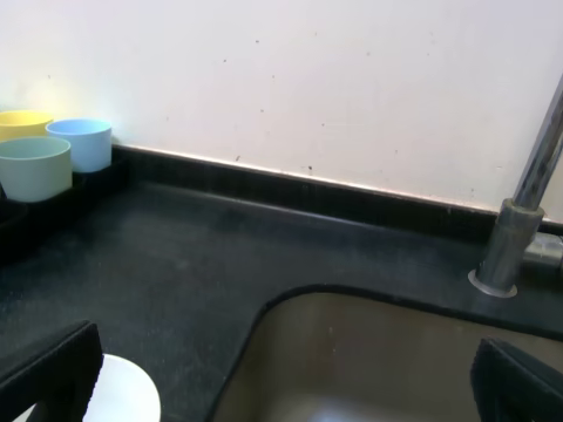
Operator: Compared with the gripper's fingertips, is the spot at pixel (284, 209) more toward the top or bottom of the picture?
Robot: top
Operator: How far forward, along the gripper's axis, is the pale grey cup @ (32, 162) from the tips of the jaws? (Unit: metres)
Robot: 0.288 m
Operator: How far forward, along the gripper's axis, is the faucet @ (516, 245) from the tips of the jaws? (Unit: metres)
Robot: 0.241 m
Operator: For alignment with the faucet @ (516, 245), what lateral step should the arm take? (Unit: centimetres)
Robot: 21.5 cm right
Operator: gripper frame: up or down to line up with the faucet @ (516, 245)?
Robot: down
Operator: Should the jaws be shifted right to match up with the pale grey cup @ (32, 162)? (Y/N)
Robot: N
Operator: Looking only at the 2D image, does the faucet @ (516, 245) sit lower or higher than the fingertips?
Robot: higher
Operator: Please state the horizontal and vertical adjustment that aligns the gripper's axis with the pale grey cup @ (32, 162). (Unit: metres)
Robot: 0.261 m left; 0.059 m down
